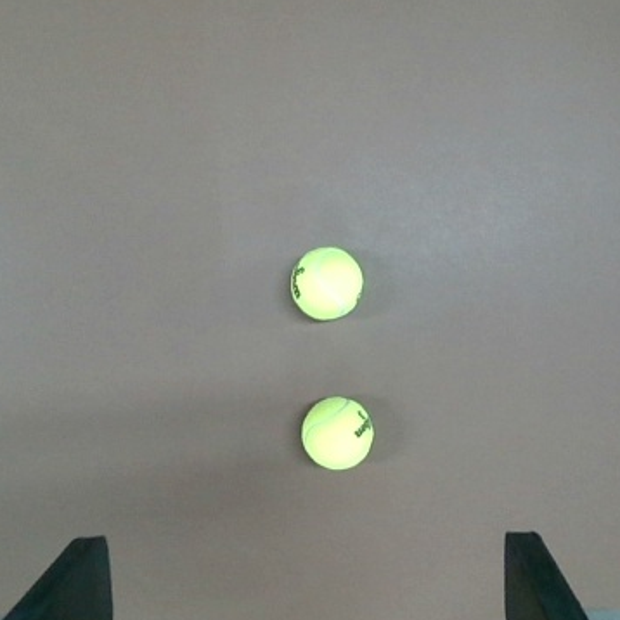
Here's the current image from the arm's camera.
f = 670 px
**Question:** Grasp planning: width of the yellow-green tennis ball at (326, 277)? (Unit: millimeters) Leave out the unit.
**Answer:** 65

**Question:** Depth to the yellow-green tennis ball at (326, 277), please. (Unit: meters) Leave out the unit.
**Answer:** 0.608

